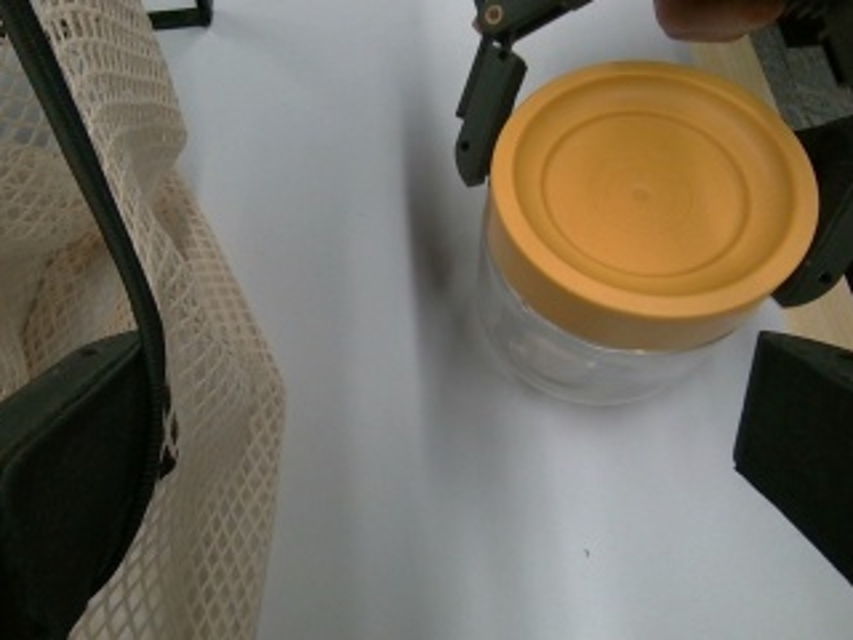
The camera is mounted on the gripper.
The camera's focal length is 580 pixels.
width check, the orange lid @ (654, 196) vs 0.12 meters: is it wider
no
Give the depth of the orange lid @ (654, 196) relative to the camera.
0.149 meters
